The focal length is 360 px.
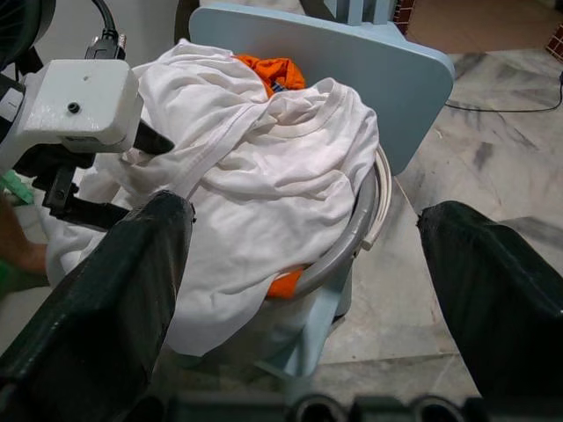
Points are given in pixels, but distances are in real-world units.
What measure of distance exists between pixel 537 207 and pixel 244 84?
1077 millimetres

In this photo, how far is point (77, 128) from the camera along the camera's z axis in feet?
0.58

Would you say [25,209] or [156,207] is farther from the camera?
[25,209]

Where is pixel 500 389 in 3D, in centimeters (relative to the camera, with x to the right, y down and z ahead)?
(4.4, 3.6, 7.0)

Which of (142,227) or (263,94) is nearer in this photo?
(142,227)

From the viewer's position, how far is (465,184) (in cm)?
112.6

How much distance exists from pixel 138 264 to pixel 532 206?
1284mm

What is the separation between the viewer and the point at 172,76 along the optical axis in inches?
13.54

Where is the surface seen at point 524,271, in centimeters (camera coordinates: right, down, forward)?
(4.4, 1.1, 6.4)

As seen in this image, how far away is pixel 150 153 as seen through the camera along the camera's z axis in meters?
0.29

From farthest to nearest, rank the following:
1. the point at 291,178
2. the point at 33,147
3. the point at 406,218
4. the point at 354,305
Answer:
the point at 406,218, the point at 354,305, the point at 291,178, the point at 33,147

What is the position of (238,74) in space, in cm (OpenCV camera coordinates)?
(-4.6, -14.8, 39.7)

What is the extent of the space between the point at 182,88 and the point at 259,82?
100 millimetres

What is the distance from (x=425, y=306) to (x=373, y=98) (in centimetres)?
61.7

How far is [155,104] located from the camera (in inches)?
12.35

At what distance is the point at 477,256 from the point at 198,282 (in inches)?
9.02

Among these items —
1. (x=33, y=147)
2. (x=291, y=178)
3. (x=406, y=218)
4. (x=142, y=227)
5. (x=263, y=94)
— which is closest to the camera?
(x=142, y=227)

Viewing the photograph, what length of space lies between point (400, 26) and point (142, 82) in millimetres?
1205

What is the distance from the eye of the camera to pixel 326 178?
1.119 feet

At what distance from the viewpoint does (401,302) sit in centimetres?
88.5

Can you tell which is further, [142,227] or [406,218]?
[406,218]

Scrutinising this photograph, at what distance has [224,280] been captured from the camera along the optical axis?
0.28 m

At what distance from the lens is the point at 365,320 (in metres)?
0.86
